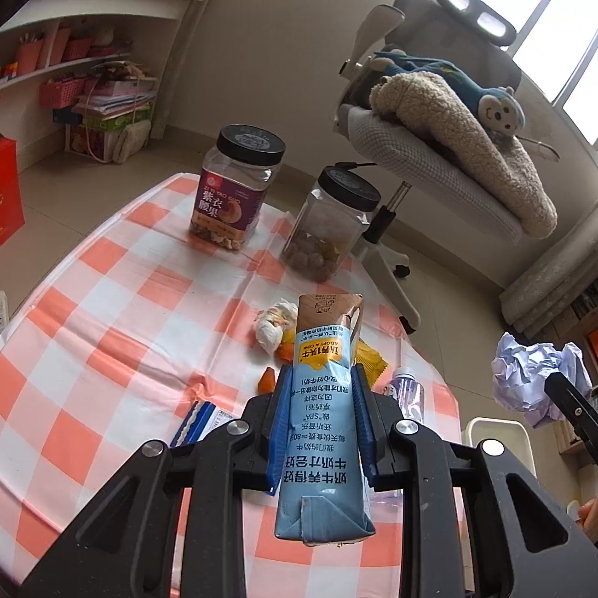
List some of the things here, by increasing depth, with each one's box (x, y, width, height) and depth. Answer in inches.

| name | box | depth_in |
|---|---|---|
| blue white packet | [275, 294, 100, 251] | 2.9 |
| blue white packet | [170, 401, 66, 47] | 9.1 |
| plastic jar | [190, 125, 95, 125] | 12.6 |
| clear plastic bottle | [374, 367, 50, 139] | 12.7 |
| yellow snack bag | [355, 339, 33, 48] | 14.0 |
| beige fleece cushion | [369, 72, 188, 166] | 14.2 |
| plastic jar | [280, 166, 100, 116] | 14.3 |
| blue monkey plush toy | [370, 50, 155, 87] | 15.0 |
| white trash bin | [462, 417, 74, 60] | 17.7 |

